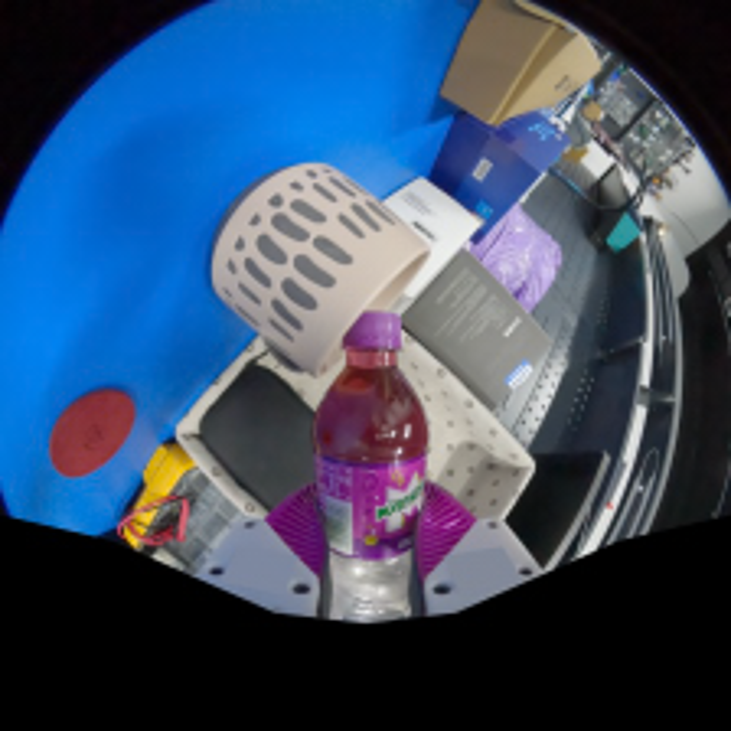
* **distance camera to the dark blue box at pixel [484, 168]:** 23.4 centimeters
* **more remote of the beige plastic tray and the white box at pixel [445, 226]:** The beige plastic tray
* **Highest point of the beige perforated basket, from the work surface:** 8.9 centimeters
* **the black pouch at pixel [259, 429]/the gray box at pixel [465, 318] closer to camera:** The black pouch
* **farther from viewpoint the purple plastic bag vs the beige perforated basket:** The purple plastic bag
